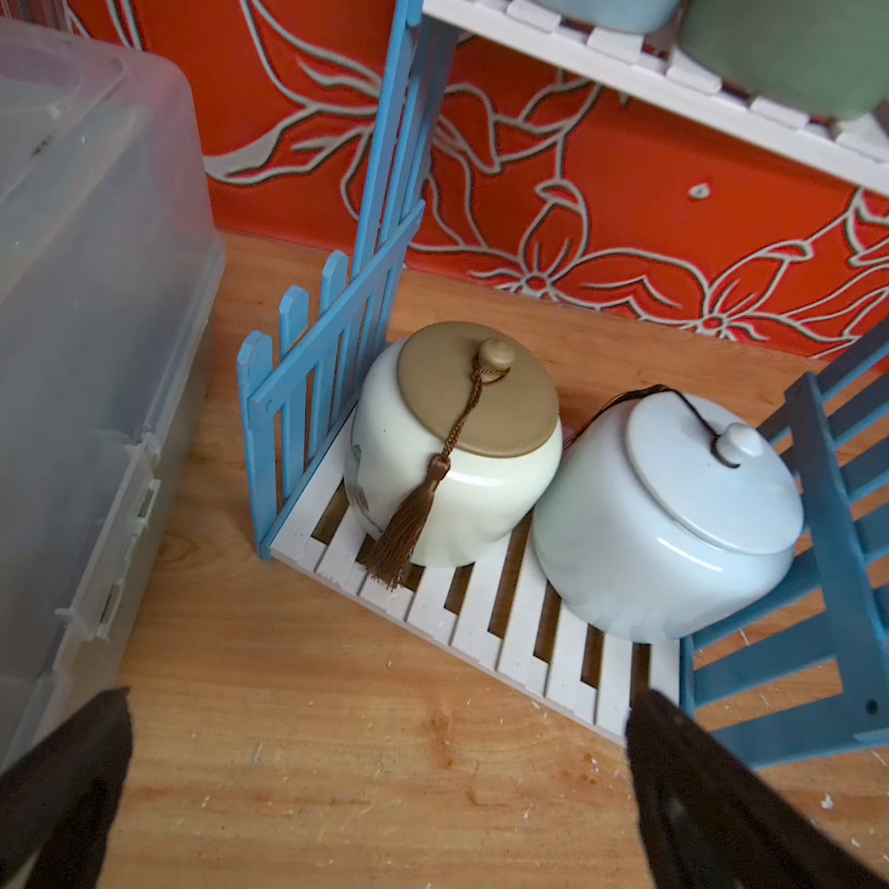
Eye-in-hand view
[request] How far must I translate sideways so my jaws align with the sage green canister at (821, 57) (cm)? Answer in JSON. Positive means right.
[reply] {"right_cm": 14.9}
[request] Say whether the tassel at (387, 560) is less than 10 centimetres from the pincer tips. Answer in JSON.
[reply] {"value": false}
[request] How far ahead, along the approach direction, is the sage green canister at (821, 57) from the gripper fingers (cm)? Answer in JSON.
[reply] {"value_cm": 13.7}
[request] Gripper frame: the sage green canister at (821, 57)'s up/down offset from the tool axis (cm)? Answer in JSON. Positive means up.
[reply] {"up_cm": 11.7}
